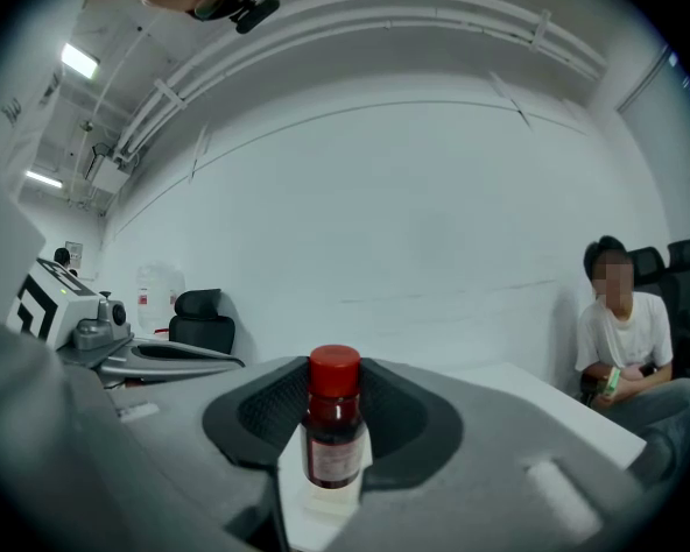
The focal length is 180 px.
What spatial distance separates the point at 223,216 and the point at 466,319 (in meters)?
1.347

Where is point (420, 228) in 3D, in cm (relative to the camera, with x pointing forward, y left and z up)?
(68.3, -31.1, 19.3)

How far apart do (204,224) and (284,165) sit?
639 mm

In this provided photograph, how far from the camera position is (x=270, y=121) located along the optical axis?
891 millimetres

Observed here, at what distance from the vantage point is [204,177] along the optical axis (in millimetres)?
961

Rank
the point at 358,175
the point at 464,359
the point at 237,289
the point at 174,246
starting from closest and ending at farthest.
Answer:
the point at 464,359 < the point at 358,175 < the point at 237,289 < the point at 174,246

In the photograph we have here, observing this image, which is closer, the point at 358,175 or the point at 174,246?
the point at 358,175

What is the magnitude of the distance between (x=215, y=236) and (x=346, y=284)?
2.739 feet

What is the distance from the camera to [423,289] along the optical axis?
665 millimetres

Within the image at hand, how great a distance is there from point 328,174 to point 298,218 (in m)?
0.263

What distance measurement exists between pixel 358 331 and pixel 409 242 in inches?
16.38

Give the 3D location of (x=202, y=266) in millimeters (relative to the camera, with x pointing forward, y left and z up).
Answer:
(883, 864, 53)

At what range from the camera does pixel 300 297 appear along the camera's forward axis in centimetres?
75.4

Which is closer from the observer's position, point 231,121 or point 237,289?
point 237,289

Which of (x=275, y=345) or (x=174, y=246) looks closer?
(x=275, y=345)

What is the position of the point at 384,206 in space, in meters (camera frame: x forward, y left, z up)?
(0.717, -0.170, 0.297)

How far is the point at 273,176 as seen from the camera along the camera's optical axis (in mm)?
834

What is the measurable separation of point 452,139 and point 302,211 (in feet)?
2.800

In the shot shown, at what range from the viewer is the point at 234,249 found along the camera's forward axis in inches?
33.06

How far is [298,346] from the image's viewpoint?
73.9 centimetres

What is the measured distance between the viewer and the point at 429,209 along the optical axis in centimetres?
68.0

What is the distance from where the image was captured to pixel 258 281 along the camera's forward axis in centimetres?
79.8

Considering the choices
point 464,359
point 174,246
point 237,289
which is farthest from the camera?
point 174,246
